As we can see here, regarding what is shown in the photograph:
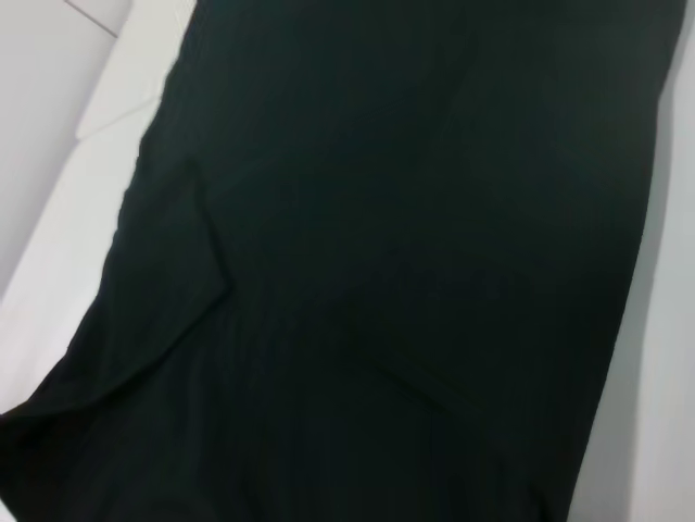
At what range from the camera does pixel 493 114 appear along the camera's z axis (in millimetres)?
314

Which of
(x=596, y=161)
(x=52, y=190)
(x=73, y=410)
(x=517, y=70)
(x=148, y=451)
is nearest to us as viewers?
(x=596, y=161)

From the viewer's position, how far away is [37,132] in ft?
2.860

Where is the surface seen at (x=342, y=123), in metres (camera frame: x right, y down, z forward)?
(-0.007, -0.085, 0.400)

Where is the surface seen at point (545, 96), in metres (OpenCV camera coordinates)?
(0.086, -0.075, 0.296)

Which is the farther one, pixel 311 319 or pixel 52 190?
pixel 52 190

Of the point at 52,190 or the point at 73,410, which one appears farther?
the point at 52,190

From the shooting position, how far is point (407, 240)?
0.314 metres

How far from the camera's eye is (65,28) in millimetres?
896

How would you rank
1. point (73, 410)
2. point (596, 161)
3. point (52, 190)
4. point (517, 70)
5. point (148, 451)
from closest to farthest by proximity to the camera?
point (596, 161), point (517, 70), point (148, 451), point (73, 410), point (52, 190)

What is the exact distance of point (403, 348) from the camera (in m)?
0.290

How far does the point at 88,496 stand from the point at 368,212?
0.849 feet

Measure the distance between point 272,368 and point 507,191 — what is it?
0.150 metres

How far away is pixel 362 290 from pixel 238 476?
11.2cm

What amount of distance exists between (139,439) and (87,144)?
513mm

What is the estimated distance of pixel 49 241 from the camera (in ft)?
2.434

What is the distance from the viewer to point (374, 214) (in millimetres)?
338

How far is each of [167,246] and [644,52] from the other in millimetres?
349

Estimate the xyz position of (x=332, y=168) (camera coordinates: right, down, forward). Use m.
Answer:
(-0.012, -0.056, 0.383)

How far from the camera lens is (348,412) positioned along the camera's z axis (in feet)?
0.975

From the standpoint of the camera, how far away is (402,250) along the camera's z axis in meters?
0.313

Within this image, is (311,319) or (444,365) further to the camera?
(311,319)

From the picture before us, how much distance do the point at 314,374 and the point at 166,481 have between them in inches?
4.58
